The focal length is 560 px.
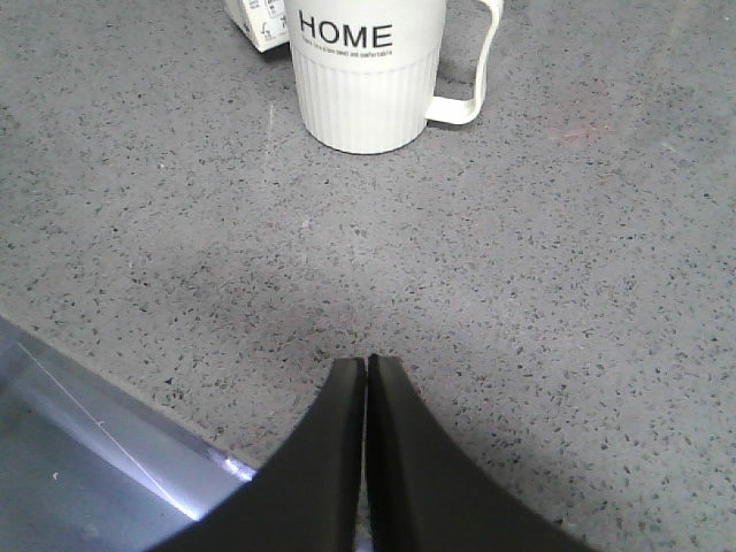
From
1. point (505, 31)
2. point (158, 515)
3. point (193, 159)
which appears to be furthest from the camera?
point (505, 31)

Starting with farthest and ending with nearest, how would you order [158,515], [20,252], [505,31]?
[505,31] → [20,252] → [158,515]

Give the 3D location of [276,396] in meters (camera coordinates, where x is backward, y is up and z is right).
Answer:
(-0.229, -0.054, -0.035)

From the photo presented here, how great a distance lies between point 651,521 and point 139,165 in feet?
0.945

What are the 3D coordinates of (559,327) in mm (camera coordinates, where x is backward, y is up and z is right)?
(-249, -28, 85)

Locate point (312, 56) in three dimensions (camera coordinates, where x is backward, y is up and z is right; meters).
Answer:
(-0.276, 0.100, -0.025)

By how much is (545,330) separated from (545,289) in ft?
0.074

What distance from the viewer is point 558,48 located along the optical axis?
1.241 feet

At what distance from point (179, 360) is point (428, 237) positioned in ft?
0.422

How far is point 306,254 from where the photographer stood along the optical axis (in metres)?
0.274

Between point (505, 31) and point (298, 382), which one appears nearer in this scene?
point (298, 382)

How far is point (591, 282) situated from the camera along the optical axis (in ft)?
0.865

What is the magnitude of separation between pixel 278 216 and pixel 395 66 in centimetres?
9.3

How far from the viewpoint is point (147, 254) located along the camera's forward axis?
0.901ft

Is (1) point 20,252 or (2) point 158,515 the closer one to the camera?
(2) point 158,515

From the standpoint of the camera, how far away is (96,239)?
11.04 inches

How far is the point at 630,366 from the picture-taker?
0.777ft

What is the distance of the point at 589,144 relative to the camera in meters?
0.322

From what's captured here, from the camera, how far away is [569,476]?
0.210 meters

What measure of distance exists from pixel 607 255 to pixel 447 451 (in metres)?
0.223

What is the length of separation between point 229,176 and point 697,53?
1.026 feet

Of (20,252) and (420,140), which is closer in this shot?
(20,252)

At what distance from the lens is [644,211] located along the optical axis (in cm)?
29.1
